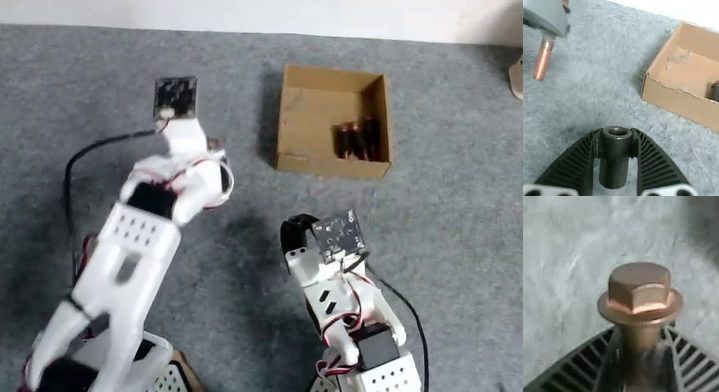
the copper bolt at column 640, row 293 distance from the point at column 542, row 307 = 14.2 cm.
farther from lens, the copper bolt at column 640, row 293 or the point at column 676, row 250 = The point at column 676, row 250.
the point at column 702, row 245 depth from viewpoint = 25.9 cm.
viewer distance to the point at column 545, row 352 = 23.3 cm.
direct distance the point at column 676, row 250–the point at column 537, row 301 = 8.4 cm.
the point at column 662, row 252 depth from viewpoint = 25.4 cm.
